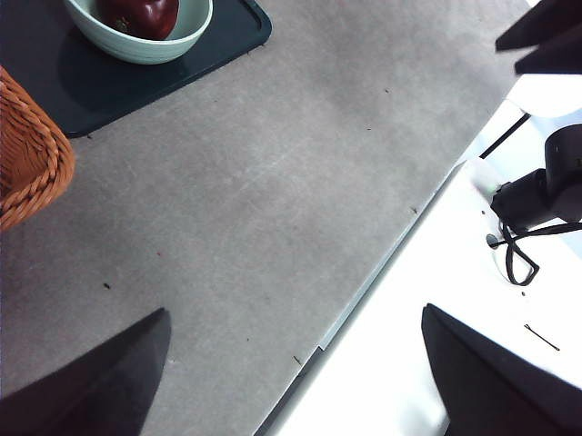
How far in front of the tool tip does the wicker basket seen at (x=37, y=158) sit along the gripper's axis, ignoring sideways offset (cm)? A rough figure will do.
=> roughly 15 cm
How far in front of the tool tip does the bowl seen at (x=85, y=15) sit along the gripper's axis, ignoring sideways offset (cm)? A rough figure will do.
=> roughly 23 cm
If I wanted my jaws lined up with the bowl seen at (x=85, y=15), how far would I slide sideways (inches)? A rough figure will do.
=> 6 in left
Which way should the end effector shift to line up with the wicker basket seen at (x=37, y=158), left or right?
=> left
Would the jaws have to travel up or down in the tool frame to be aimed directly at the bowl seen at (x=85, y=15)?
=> up
